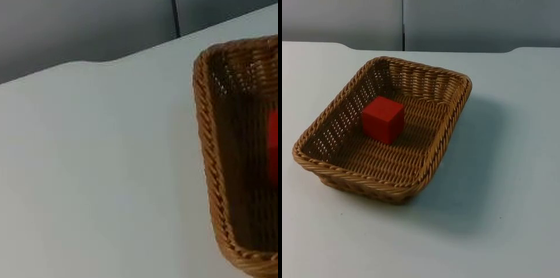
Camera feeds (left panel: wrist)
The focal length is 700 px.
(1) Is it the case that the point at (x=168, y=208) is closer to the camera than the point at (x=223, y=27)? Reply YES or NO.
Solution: YES
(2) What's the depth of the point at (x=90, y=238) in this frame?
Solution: 612 mm
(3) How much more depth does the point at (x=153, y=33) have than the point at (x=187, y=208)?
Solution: 271 mm
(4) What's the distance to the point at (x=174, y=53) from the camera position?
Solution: 828 mm
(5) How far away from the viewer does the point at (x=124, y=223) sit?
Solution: 620 mm
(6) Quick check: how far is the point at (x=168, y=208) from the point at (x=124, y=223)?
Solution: 41 mm
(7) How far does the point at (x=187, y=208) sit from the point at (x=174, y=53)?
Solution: 263 mm
